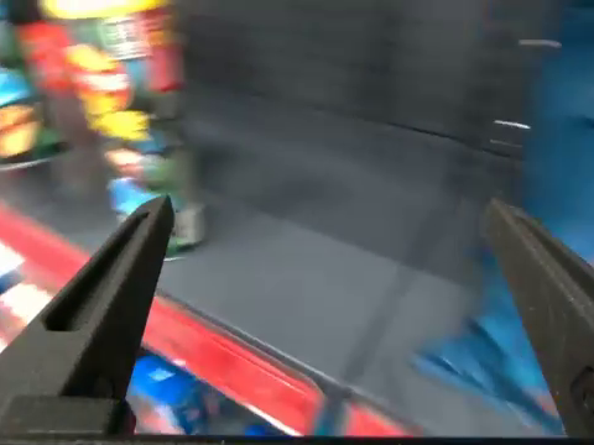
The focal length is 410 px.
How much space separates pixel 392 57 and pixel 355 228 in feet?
0.596

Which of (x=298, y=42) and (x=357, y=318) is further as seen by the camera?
(x=298, y=42)

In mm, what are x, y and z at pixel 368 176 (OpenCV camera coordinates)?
(83, -54, 471)

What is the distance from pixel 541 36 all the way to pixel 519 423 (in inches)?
12.10

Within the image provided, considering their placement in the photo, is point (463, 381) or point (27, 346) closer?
point (27, 346)

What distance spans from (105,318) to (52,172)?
47.1 centimetres

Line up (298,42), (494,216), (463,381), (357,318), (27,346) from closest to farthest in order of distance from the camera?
(27,346) < (494,216) < (463,381) < (357,318) < (298,42)

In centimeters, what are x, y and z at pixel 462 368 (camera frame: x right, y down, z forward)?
(10.4, 9.2, 25.4)

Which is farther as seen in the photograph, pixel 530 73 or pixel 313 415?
pixel 530 73

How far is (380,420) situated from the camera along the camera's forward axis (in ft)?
0.829

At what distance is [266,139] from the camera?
1.771 ft

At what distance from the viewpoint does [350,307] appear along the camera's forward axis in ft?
1.044

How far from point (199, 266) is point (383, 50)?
0.933 feet

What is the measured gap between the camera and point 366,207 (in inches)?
16.64

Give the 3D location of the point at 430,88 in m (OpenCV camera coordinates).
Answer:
(0.137, -0.138, 0.415)

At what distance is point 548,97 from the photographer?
26.0 cm

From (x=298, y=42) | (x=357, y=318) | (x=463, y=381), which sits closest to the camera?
(x=463, y=381)

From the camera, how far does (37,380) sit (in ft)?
0.218

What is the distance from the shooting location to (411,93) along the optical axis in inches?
16.82

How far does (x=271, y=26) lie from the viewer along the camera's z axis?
1.538 ft

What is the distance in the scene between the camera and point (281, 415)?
0.927ft

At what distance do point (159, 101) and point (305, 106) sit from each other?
257 mm

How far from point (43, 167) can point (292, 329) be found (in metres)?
0.376
